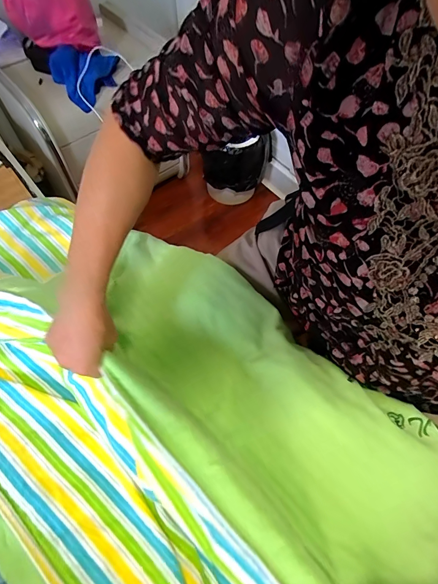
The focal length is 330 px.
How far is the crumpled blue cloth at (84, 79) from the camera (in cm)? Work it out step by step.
Edges: (48, 63), (119, 63)
Real size ≈ 19.7 cm
Size in the image = 119 − 48 = 71 px
Depth = focal length × real size ÷ size in the image = 330 × 19.7 ÷ 71 = 91.6 cm
